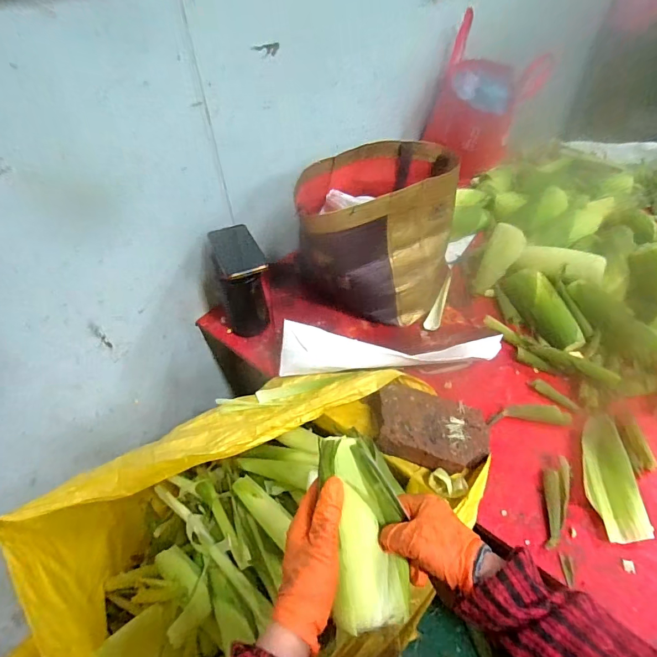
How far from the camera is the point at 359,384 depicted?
0.668m

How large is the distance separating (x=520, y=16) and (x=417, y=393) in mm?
1919

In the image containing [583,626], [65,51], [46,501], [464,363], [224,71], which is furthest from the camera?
[464,363]

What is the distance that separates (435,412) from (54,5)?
2.424 feet

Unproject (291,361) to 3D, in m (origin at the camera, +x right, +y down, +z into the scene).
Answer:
(-0.064, 0.058, 0.684)

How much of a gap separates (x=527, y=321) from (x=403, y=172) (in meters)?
0.412

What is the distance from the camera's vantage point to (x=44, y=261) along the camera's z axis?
1.870 feet

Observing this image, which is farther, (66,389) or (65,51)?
(66,389)

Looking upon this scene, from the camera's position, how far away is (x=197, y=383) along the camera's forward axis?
948mm

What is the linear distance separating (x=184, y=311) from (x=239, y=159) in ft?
1.063

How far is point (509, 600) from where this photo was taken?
338 mm

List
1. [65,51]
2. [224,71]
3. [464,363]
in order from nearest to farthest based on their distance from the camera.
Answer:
1. [65,51]
2. [224,71]
3. [464,363]

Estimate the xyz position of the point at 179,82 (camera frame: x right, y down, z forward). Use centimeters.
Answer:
(-23.1, -38.0, 61.3)

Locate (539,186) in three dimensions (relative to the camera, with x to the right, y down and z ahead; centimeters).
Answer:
(62.5, -42.0, 117.3)

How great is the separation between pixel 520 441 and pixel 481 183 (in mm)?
773

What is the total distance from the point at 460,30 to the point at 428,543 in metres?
1.314

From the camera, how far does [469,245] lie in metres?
1.062

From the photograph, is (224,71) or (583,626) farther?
(224,71)

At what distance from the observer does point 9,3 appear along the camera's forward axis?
43.6cm

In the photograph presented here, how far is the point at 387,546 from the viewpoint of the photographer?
393 mm

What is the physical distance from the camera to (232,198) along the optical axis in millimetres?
795

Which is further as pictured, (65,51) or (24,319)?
(24,319)

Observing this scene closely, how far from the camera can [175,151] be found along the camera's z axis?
658mm
